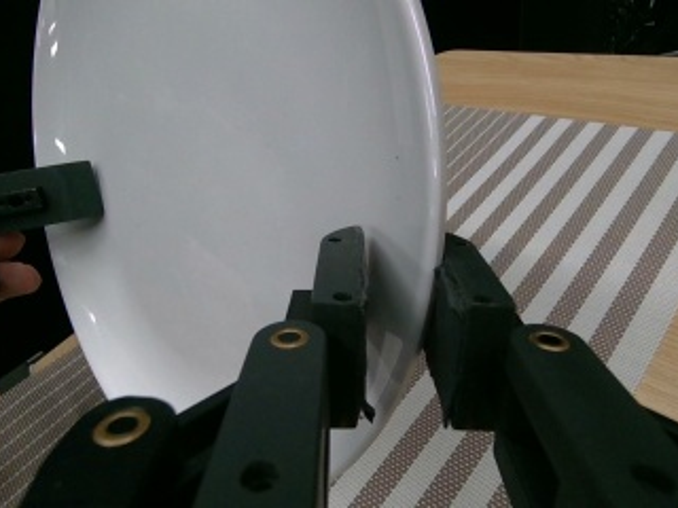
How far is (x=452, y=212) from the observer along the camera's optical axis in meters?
0.31

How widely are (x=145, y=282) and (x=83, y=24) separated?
0.343ft

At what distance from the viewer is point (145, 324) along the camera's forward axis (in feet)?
0.60

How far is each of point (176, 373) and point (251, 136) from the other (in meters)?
0.10

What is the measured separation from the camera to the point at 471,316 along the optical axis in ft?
0.23

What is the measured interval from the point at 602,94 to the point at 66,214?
0.38 metres

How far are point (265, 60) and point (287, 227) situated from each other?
0.04 m

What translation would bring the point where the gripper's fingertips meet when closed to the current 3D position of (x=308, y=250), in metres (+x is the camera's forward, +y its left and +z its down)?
(0.005, 0.020, -0.007)

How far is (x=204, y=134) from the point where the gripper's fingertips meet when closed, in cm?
7.9

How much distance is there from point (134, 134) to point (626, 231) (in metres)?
0.26

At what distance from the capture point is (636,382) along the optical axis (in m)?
0.19

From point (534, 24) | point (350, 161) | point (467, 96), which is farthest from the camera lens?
point (534, 24)

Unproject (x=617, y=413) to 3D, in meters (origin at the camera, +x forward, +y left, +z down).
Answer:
(0.053, -0.033, 0.019)

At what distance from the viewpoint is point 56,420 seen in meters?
0.28

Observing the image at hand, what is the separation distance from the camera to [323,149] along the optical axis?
10.4 cm

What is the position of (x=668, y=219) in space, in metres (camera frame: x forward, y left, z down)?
(0.252, -0.186, -0.020)

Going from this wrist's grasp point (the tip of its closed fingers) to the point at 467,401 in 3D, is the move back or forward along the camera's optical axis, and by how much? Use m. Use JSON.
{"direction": "back", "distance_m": 0.036}

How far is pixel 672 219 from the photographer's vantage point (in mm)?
251

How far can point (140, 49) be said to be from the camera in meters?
0.17

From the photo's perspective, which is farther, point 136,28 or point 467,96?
point 467,96

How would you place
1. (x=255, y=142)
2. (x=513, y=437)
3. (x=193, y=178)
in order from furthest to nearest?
(x=193, y=178) → (x=255, y=142) → (x=513, y=437)

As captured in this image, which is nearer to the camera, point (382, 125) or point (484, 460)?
point (382, 125)

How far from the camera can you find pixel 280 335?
0.233 feet

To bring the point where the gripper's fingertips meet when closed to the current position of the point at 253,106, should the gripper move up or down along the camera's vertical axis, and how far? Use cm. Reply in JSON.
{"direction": "up", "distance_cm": 4.6}

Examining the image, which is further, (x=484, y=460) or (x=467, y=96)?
(x=467, y=96)

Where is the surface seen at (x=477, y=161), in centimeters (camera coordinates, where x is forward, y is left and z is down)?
(34.7, -10.6, -7.0)

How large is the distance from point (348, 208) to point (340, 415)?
4.4cm
